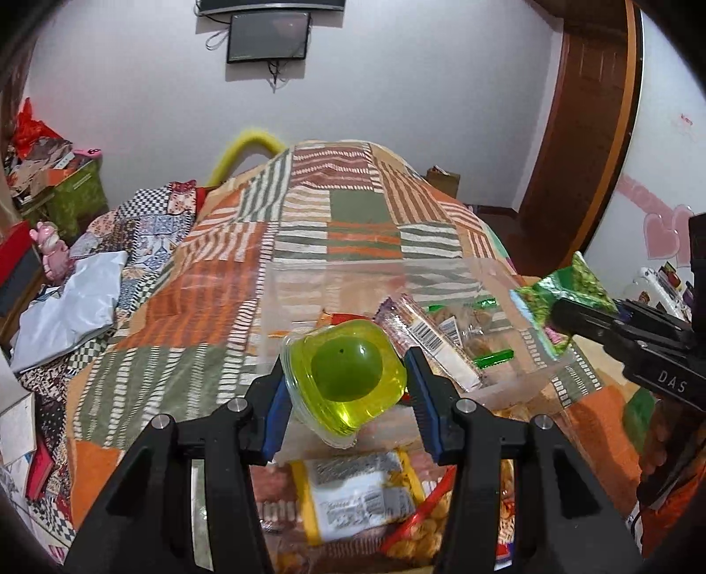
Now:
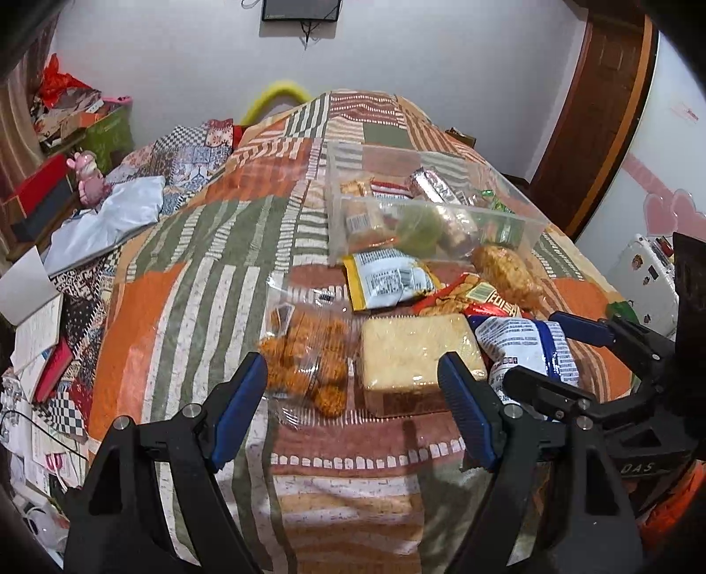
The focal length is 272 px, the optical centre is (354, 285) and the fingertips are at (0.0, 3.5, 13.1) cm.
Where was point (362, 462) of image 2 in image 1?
out of view
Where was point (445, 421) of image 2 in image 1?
out of view
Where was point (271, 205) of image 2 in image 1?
[205, 362]
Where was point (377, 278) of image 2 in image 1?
[335, 510]
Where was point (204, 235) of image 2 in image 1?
[137, 401]
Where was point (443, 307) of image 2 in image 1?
[419, 543]
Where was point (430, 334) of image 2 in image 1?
out of view
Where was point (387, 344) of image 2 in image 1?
out of view
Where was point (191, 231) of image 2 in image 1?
[124, 390]
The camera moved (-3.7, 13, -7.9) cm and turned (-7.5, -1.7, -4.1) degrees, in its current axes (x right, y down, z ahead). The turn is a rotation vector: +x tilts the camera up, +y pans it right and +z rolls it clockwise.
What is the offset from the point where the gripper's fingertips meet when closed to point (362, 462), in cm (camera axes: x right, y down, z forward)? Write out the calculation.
Match in image 1: out of view, so can't triangulate
Estimated depth ~ 13.7 cm
Right of the camera ~ 0.5 cm
Down from the camera ~ 10.6 cm
From the fingertips = (right, down, depth) - fingertips = (0.5, 10.6, 13.7) - (0.0, 3.5, 13.1) = (0.5, 7.1, 0.6) cm
Is that point where the fingertips would close? no
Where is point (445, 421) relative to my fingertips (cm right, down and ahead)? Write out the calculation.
Match in image 1: out of view, so can't triangulate
Estimated depth ~ 15.3 cm
Right of the camera ~ 5.9 cm
Down from the camera ~ 8.8 cm
From the fingertips = (right, down, depth) - fingertips = (5.9, 8.8, 15.3) - (0.0, 3.5, 13.1) = (5.9, 5.3, 2.2) cm
Is that point where the fingertips would close? no
